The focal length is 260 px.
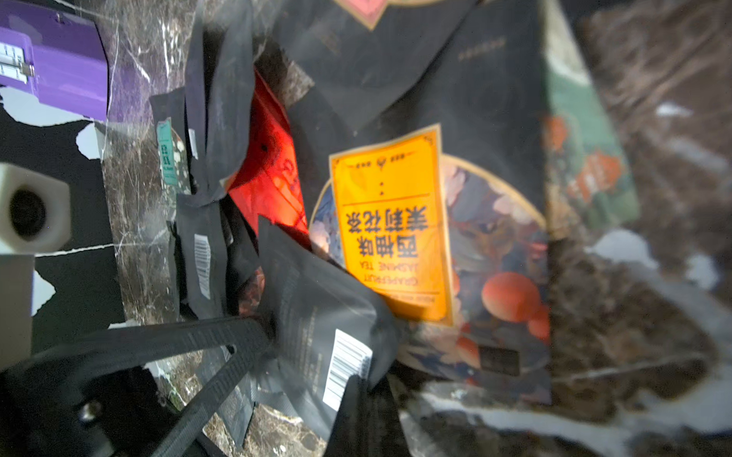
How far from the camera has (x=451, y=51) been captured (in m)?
0.066

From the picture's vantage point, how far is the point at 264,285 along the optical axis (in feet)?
0.426

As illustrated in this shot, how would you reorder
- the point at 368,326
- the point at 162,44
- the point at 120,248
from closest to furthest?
the point at 368,326
the point at 162,44
the point at 120,248

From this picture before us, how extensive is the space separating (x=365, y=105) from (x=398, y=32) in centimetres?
1.9

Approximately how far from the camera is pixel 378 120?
0.080 meters

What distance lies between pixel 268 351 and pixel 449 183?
125mm

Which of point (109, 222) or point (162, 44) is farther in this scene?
point (109, 222)

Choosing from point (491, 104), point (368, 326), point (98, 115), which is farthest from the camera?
point (98, 115)

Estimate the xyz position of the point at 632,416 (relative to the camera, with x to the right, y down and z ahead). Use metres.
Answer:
(0.058, 0.038, 0.056)

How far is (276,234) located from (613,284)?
0.364 ft

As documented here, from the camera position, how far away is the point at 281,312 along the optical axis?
0.401 feet

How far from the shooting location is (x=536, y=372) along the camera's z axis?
66mm

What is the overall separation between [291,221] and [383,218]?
4.7cm

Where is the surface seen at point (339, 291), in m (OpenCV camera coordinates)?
(-0.010, 0.022, 0.095)

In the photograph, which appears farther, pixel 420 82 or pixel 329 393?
pixel 329 393

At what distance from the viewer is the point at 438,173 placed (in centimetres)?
7.0

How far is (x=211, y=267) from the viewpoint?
0.148m

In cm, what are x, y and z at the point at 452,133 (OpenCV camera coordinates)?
(2.2, -2.3, 6.8)

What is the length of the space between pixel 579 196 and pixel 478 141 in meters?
0.025

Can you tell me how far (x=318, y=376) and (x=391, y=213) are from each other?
74mm

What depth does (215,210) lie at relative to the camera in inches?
5.59

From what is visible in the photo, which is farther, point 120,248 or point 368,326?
point 120,248

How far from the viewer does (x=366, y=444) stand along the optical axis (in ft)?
0.200
